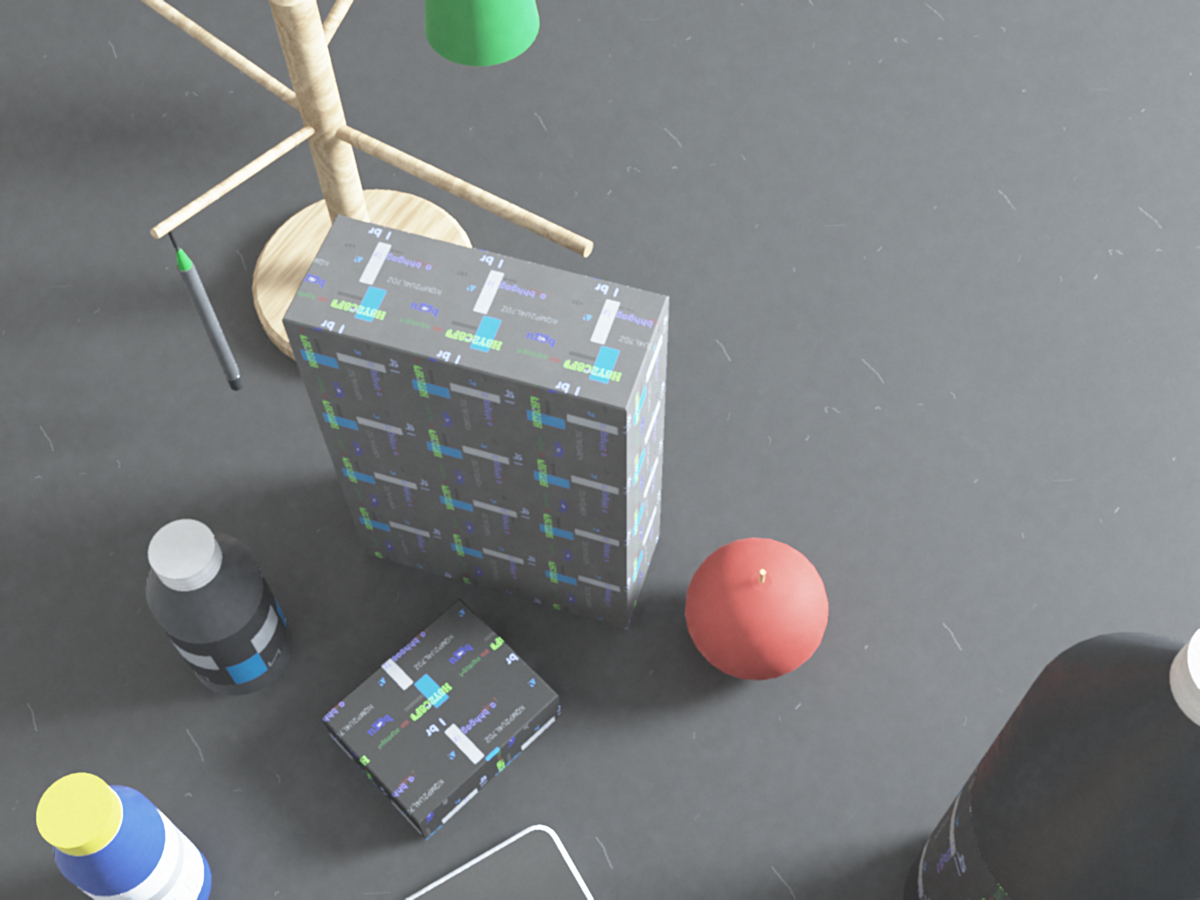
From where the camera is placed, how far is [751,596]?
68.5 centimetres

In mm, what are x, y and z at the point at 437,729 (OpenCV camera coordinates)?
(-79, 135, 691)

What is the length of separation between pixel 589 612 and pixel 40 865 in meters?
0.295

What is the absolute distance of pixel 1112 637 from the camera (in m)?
0.482

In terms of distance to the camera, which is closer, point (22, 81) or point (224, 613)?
point (224, 613)

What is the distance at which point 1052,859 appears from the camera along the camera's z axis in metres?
0.473

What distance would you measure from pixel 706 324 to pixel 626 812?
296mm

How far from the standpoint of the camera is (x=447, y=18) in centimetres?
80.9

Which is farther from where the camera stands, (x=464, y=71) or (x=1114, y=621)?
(x=464, y=71)

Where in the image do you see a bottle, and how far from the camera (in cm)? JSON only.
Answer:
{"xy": [217, 608], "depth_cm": 65.9}

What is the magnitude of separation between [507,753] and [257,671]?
13.3cm

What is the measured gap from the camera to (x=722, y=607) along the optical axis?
688mm

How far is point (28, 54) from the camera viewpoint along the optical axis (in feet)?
3.174

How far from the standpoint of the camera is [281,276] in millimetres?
851

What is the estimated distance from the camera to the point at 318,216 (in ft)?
2.866

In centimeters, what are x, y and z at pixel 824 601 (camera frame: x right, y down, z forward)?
(11.1, 7.5, 70.3)

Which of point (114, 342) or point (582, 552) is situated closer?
point (582, 552)

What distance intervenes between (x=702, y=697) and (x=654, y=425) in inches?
6.41
